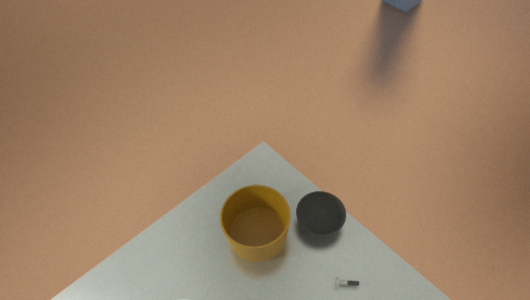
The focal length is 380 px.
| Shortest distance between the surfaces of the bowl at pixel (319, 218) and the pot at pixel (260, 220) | 2.1 centimetres |
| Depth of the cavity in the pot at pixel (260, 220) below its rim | 8.5 centimetres |
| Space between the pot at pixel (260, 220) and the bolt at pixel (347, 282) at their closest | 12.7 centimetres |
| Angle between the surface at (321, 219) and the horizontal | 0 deg |
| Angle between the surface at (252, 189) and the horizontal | 85 deg |
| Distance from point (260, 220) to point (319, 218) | 13.5 centimetres |
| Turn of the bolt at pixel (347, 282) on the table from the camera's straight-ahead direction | 83 deg |
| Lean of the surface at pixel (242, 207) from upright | 6 deg |
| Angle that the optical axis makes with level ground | 53 deg |
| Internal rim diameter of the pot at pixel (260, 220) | 13.9 centimetres |
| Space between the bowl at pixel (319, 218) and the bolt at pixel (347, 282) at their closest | 8.4 centimetres |
